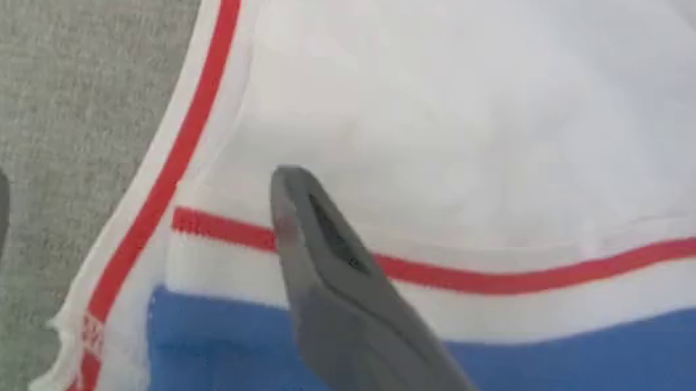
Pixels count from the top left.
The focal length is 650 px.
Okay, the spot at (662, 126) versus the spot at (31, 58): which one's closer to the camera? The spot at (31, 58).
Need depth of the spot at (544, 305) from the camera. 15.3 centimeters.
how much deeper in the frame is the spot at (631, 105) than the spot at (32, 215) 4.7 centimeters.
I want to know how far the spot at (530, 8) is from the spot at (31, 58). 11.1 centimeters.
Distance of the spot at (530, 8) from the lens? 15.9 centimeters.
